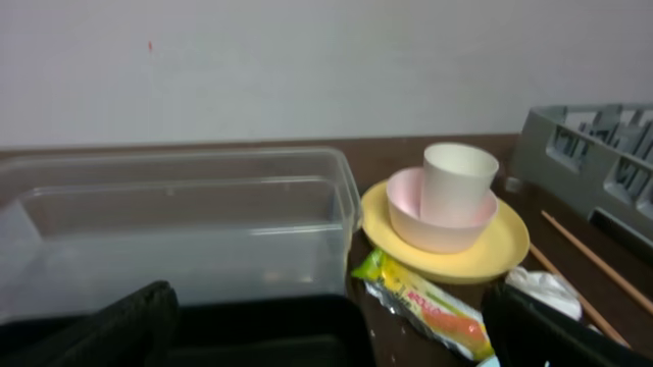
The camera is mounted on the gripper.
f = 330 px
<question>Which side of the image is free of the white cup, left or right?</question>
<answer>left</answer>
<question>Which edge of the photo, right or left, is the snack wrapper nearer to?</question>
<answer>right</answer>
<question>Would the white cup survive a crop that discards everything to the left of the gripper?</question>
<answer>yes</answer>
